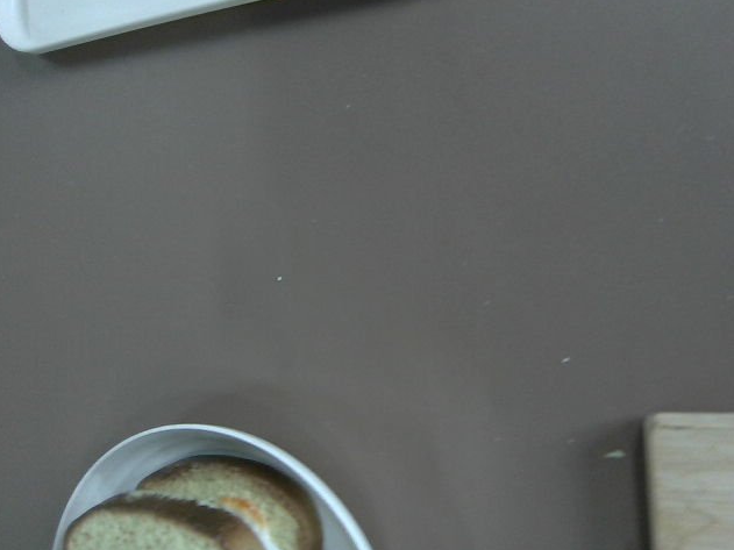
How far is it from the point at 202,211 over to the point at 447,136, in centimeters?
Estimated: 13.6 cm.
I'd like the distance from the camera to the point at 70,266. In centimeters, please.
32.3 cm or so.
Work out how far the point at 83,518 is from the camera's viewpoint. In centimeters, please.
Roughly 24.2 cm.
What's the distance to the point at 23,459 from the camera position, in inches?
Around 13.3 in.
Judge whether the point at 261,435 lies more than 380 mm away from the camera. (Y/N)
N
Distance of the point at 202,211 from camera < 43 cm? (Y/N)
Y
